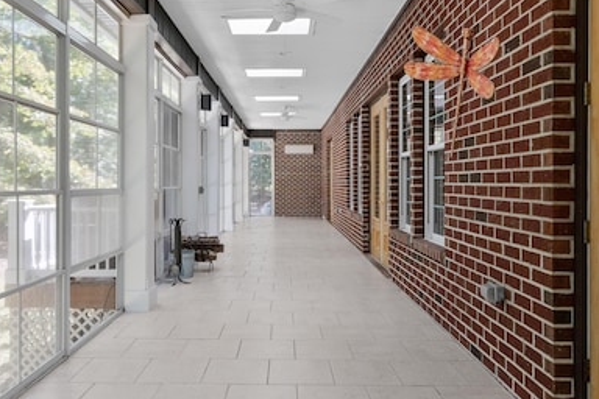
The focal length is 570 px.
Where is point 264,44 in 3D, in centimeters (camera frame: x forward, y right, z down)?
(689, -43, -189)

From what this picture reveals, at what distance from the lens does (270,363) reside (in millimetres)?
3469

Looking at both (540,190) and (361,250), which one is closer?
(540,190)

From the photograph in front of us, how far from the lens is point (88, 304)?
4039mm

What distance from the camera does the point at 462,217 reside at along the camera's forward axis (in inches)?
153

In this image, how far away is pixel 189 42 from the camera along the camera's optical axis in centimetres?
693

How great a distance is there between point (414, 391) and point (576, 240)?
1146mm

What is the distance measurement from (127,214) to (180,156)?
3.04 meters

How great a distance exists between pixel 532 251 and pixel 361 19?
377 cm

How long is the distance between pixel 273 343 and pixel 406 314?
1.41 metres

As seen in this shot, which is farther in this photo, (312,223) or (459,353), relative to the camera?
(312,223)

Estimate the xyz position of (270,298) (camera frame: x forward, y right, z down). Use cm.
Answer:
(542, -28, 93)

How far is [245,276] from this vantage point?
6654 millimetres

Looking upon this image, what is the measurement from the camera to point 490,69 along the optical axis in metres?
3.31

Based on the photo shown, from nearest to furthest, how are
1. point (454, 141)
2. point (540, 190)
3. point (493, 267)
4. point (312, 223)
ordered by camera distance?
point (540, 190) → point (493, 267) → point (454, 141) → point (312, 223)

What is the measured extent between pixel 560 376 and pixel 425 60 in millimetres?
3132

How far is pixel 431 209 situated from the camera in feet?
17.3

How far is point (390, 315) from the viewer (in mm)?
4763

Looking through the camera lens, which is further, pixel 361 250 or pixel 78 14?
pixel 361 250

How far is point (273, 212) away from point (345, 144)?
7238 millimetres

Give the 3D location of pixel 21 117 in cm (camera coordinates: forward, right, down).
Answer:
(293, -145, -43)

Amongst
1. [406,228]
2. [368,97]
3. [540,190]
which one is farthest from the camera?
[368,97]

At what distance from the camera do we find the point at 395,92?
20.9 ft
